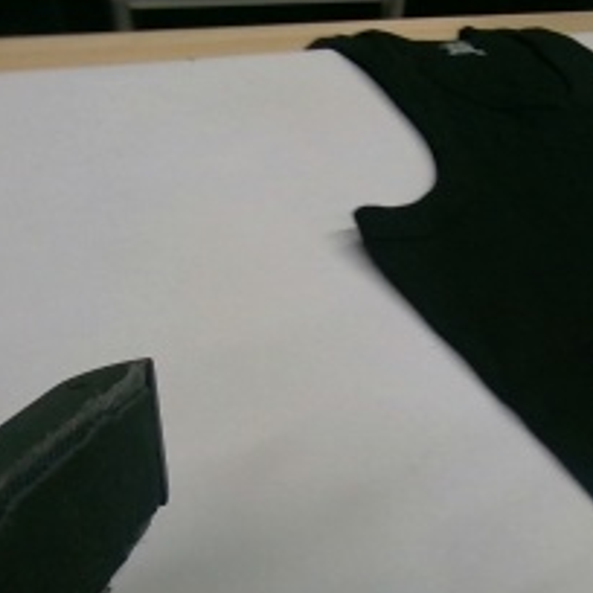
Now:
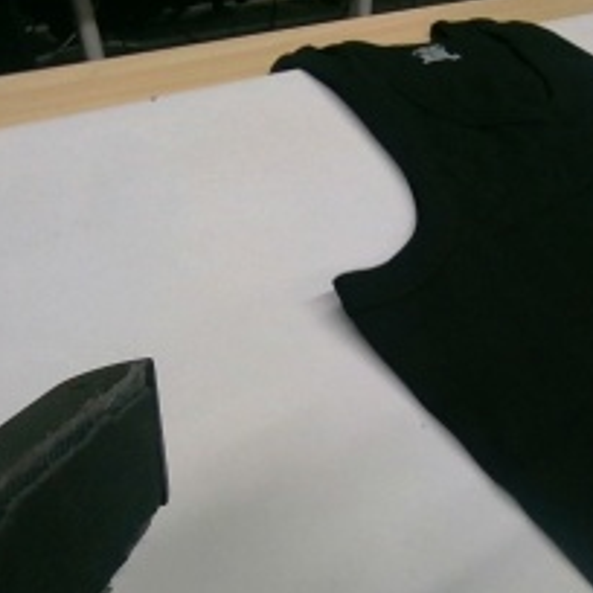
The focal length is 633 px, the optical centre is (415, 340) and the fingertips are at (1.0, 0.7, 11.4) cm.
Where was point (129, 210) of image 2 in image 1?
[162, 144]
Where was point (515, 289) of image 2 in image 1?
[529, 241]
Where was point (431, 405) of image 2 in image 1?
[441, 329]
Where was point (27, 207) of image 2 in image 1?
[65, 133]
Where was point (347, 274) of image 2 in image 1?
[368, 208]
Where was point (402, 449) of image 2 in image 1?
[411, 364]
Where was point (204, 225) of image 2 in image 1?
[233, 162]
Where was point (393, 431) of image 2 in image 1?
[405, 354]
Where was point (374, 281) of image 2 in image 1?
[394, 219]
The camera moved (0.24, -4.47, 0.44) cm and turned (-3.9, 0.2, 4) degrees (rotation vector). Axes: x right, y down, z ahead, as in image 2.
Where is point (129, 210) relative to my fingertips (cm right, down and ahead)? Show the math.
In image 1: (162, 144)
Lens distortion: small
Without the rotation = (162, 144) rotated by (3.9, -0.2, -4) degrees = (139, 114)
Shift in y = 114 − 210 = -96 px
Pixels from centre = 114 − 340 = -226 px
Depth = (focal length × move down − pixels from centre × move ahead) ÷ shift = (633 × (-4.47) − (-226) × 0.44) ÷ (-96) = (-2829.51 − (-99.44)) ÷ (-96) = -2730.07 ÷ (-96) = 28.4 cm
Right of the camera = (x − centre x) × depth ÷ focal length = (129 − 415) × 28.4 ÷ 633 = -12.8 cm
Down from the camera = (y − centre y) × depth ÷ focal length = (210 − 340) × 28.4 ÷ 633 = -5.8 cm
Offset = (right, down, depth) − fingertips = (-12.8, -5.8, 28.4) − (1.0, 0.7, 11.4) = (-13.8, -6.5, 17.0) cm
Between the fingers? no
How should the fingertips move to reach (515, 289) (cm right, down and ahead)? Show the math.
In image 1: (529, 241)
Lens distortion: small
Without the rotation = (529, 241) rotated by (3.9, -0.2, -4) degrees = (519, 189)
Shift in y = 189 − 289 = -100 px
Pixels from centre = 189 − 340 = -151 px
Depth = (focal length × move down − pixels from centre × move ahead) ÷ shift = (633 × (-4.47) − (-151) × 0.44) ÷ (-100) = (-2829.51 − (-66.44)) ÷ (-100) = -2763.07 ÷ (-100) = 27.6 cm
Right of the camera = (x − centre x) × depth ÷ focal length = (515 − 415) × 27.6 ÷ 633 = 4.4 cm
Down from the camera = (y − centre y) × depth ÷ focal length = (289 − 340) × 27.6 ÷ 633 = -2.2 cm
Offset = (right, down, depth) − fingertips = (4.4, -2.2, 27.6) − (1.0, 0.7, 11.4) = (3.4, -2.9, 16.2) cm
Between the fingers? no
